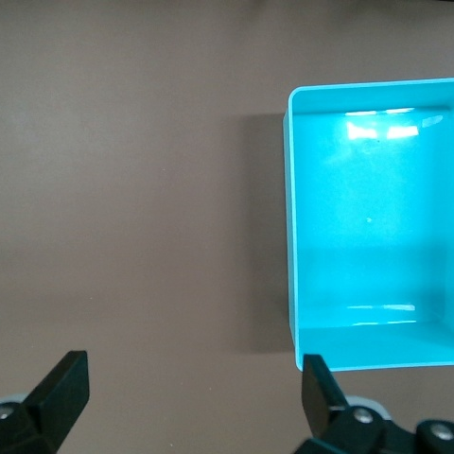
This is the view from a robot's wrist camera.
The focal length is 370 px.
How far must I translate sideways so my jaws align with the turquoise bin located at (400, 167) in inches?
Right: 9.9 in.
Along the line the hand is pointing, how far ahead of the fingertips does the turquoise bin lie in inches?
13.2 in.
